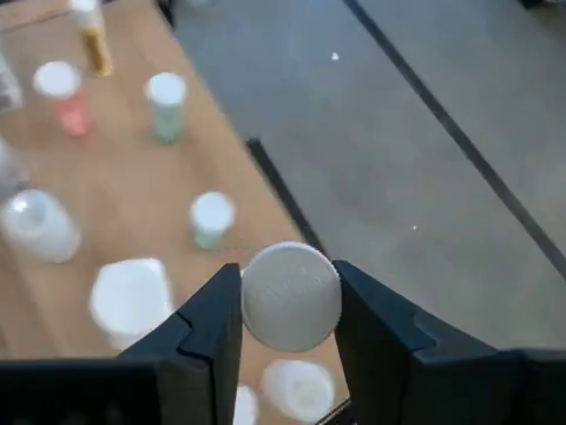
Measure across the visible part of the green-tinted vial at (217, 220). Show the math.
Physical size ~ 2.7 cm
Opposite edges: (190, 220), (234, 220)
Size in the image = 234 - 190 = 44 px
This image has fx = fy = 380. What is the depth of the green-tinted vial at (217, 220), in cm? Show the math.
Distance = focal length * physical size / size in the image = 380 * 2.7 / 44 = 23.3 cm
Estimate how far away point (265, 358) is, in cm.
27.7
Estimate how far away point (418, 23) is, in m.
1.845
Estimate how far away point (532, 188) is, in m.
1.648
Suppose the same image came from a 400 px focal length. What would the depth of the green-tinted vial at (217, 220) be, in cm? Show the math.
Distance = focal length * physical size / size in the image = 400 * 2.7 / 44 = 24.5 cm
